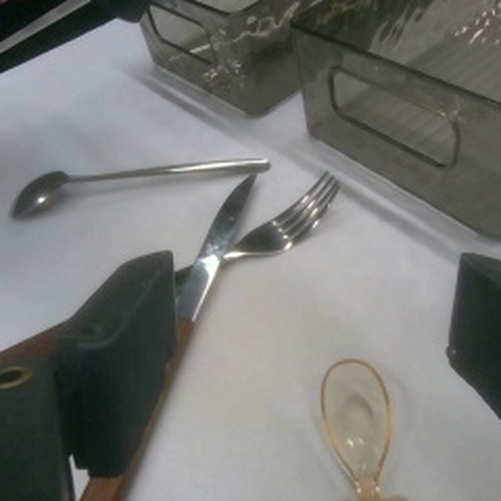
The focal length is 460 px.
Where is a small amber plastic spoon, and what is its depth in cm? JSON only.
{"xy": [358, 412], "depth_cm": 18.8}
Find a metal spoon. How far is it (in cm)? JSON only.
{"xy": [34, 199], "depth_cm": 30.1}
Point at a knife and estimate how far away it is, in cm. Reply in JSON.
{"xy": [213, 247], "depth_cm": 25.1}
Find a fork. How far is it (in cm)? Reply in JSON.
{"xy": [278, 234], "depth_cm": 25.4}
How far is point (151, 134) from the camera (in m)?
0.342
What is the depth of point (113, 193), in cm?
30.5
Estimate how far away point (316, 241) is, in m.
0.250
